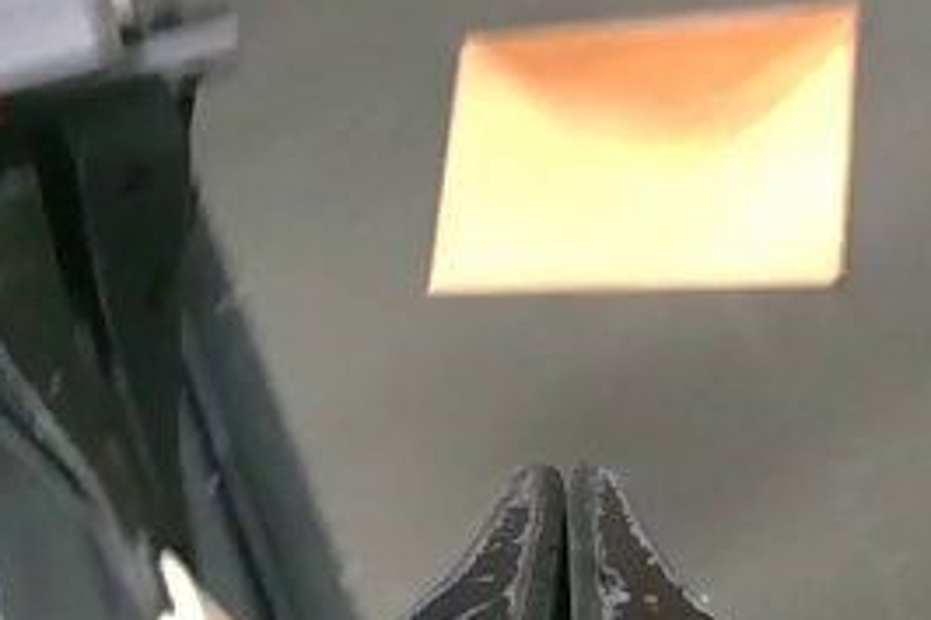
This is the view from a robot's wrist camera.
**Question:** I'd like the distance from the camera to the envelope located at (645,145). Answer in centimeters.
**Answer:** The envelope located at (645,145) appears at a camera distance of 53.3 centimeters.

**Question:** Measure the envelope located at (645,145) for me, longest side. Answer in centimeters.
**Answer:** At its longest, the envelope located at (645,145) measures roughly 16.6 centimeters.

